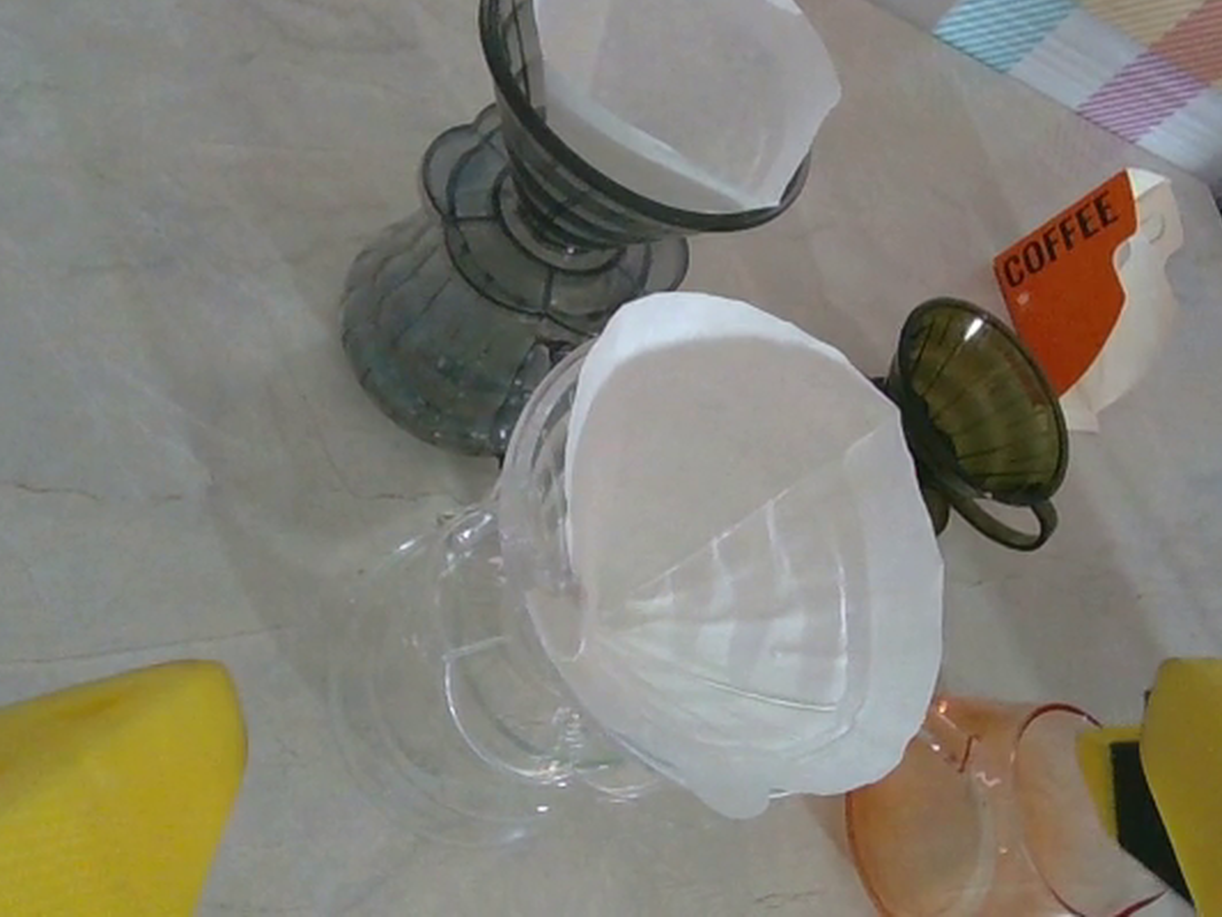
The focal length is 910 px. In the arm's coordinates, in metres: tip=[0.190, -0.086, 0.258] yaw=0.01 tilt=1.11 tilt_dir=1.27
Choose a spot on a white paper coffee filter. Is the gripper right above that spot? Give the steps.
White paper coffee filter: at (733, 529)
Going straight down, the gripper lands at: (265, 862)
Error right in the image ≈ 0.078 m
Error up in the image ≈ 0.073 m
Image right, in the arm's axes = (cos(yaw), sin(yaw)) = (cos(0.01), sin(0.01)) = (1.000, 0.010)
Image up, in the arm's axes = (-sin(yaw), cos(yaw)) = (-0.010, 1.000)
Move = error right * image right + error up * image up = 0.078 * (1.000, 0.010) + 0.073 * (-0.010, 1.000) = (0.077, 0.074) m
Goal = tip + move = (0.190, -0.086) + (0.077, 0.074) = (0.267, -0.012) m
Distance to move = sqrt(0.077^2 + 0.074^2) = 0.107 m
Lined up (within 0.02 m)? 0.107 >= 0.02, so no
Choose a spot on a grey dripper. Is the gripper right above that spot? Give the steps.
Grey dripper: at (504, 251)
Going straight down, the gripper lands at: (265, 862)
Error right in the image ≈ 0.017 m
Error up in the image ≈ 0.169 m
Image right, in the arm's axes = (cos(yaw), sin(yaw)) = (cos(0.01), sin(0.01)) = (1.000, 0.010)
Image up, in the arm's axes = (-sin(yaw), cos(yaw)) = (-0.010, 1.000)
Move = error right * image right + error up * image up = 0.017 * (1.000, 0.010) + 0.169 * (-0.010, 1.000) = (0.015, 0.169) m
Goal = tip + move = (0.190, -0.086) + (0.015, 0.169) = (0.205, 0.083) m
Distance to move = sqrt(0.015^2 + 0.169^2) = 0.170 m
Lined up (within 0.02 m)? 0.170 >= 0.02, so no
